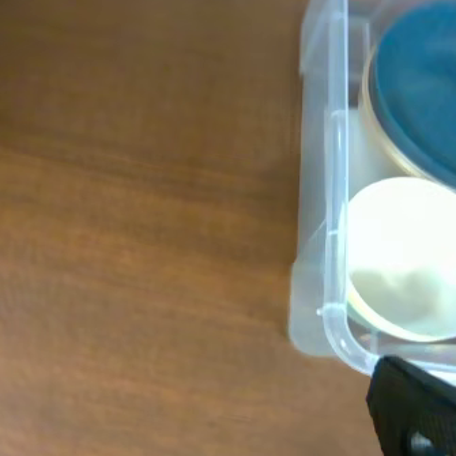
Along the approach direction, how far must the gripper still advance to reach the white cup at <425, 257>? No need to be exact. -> about 24 cm
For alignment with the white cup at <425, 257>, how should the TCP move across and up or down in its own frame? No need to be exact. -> 21 cm to the right and 11 cm down
